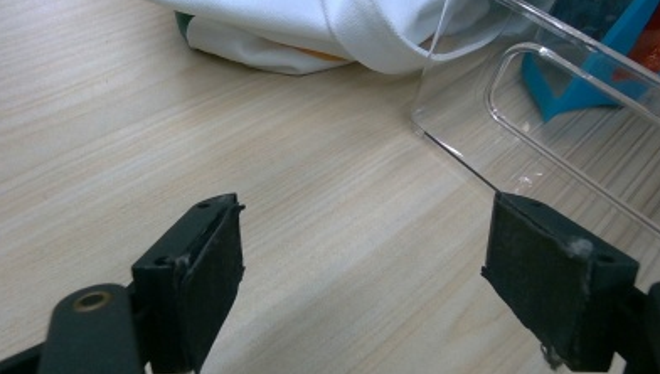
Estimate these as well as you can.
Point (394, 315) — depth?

approximately 13.6 centimetres

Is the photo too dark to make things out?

No, it is lit well enough to see things clearly.

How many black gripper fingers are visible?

There are two black gripper fingers.

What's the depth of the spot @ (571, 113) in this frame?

approximately 20.6 centimetres

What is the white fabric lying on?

a light wood-grain surface

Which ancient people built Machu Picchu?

the Inca

